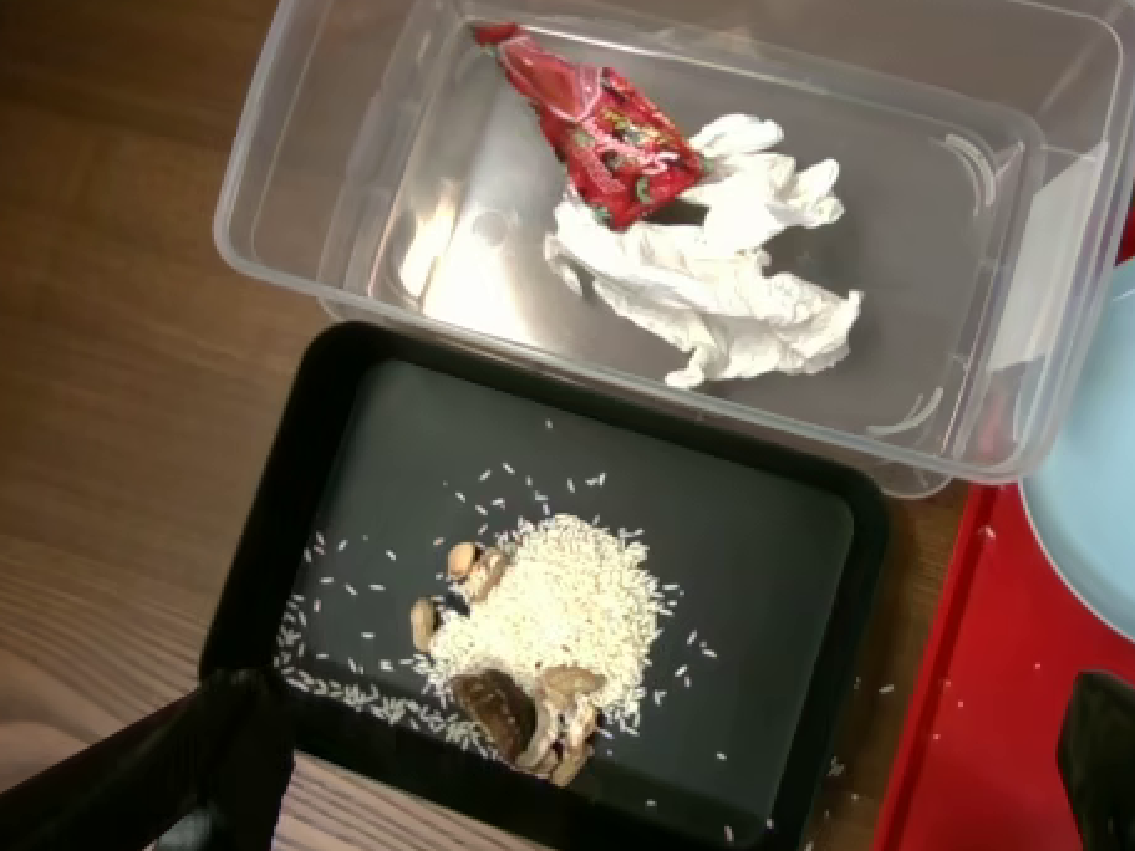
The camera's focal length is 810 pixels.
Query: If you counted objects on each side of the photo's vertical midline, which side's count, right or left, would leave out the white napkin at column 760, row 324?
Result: Left
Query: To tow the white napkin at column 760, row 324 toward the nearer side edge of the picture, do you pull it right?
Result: Yes
